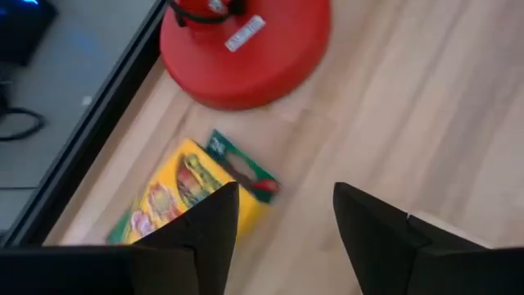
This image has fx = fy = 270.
Q1. Please say distance from gripper finger tip until the yellow-and-green crayon box at 183,197.
A) 5 cm B) 10 cm
A1. B

